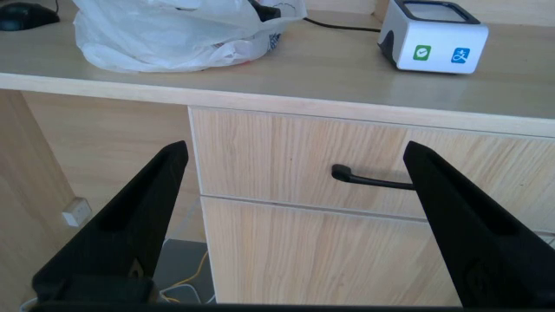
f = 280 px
Is it the drawer handle near [373, 179] or the spot at [368, 296] that's closer to the camera?
(a) the drawer handle near [373, 179]
(b) the spot at [368, 296]

(a) the drawer handle near [373, 179]

Distance from the drawer handle near [373, 179] to the spot at [366, 198]?
(a) 72 mm
(b) 44 mm
(c) 27 mm

(b) 44 mm

depth from camera for the spot at [394, 230]
(a) 233 mm
(b) 657 mm
(c) 391 mm

(c) 391 mm

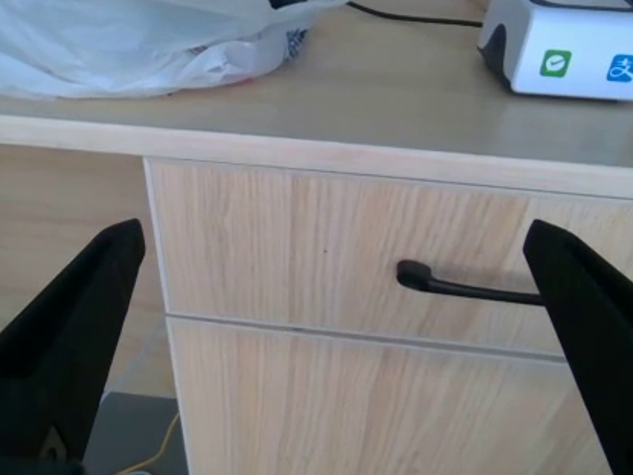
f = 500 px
Is it the white shopping bag near [102, 40] or the spot at [125, 246] that's closer to the camera?
(a) the white shopping bag near [102, 40]
(b) the spot at [125, 246]

(b) the spot at [125, 246]

Distance from the white shopping bag near [102, 40] to the white scanner near [577, 40]?
(a) 1958 mm
(b) 295 mm
(c) 1042 mm
(d) 555 mm

(b) 295 mm

depth from camera for the counter near [318, 124]
(a) 162 mm
(b) 294 mm
(c) 89 mm
(d) 49 mm

(b) 294 mm

